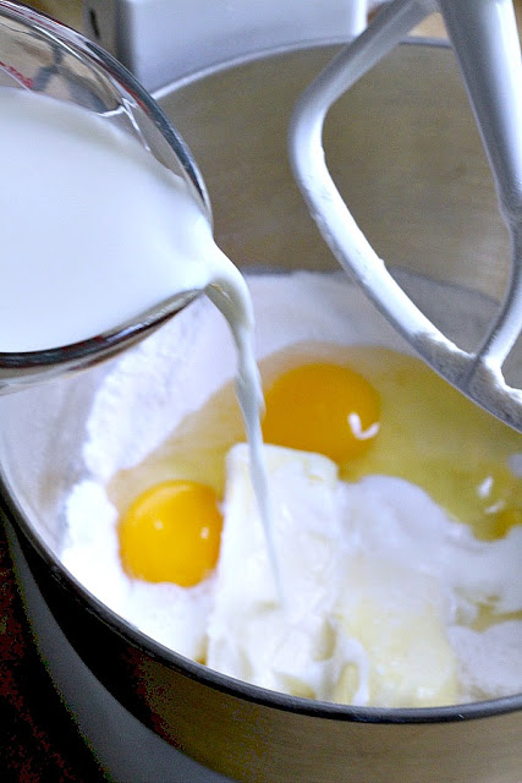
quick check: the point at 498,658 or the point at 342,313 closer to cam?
point at 498,658

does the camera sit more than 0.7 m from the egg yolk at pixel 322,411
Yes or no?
no

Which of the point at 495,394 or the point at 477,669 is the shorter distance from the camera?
point at 495,394

